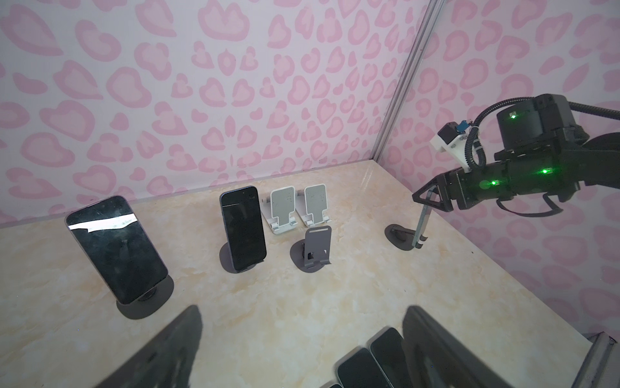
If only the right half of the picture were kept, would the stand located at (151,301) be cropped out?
yes
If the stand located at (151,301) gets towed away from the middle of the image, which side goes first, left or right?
left
